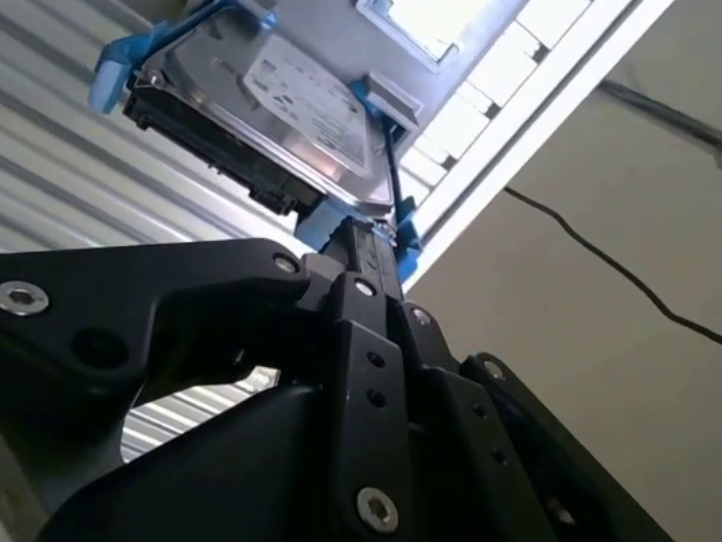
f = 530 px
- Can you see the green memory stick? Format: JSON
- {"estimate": false}
